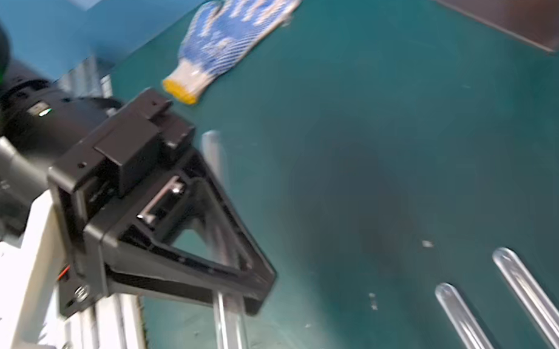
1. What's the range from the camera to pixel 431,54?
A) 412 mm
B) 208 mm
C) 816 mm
A)
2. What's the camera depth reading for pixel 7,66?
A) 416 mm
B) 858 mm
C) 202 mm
C)
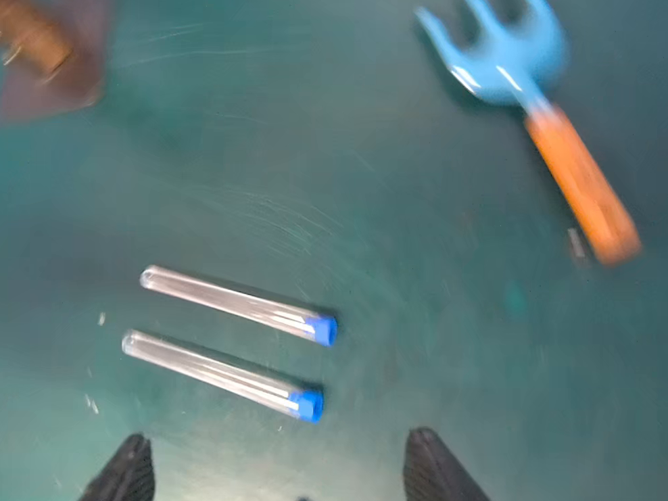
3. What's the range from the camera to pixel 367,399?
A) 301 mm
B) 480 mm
A)
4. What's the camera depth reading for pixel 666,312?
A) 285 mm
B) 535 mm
A)
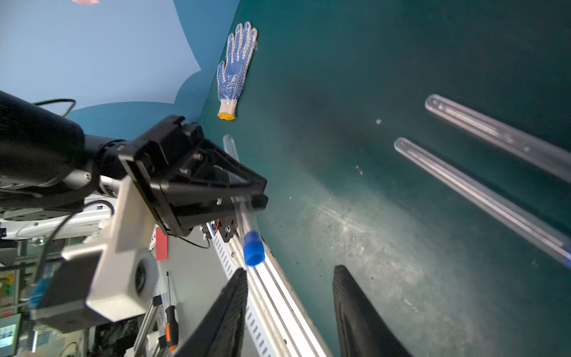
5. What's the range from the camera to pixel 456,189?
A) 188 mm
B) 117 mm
A)
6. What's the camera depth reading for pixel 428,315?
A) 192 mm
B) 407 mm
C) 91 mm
A)
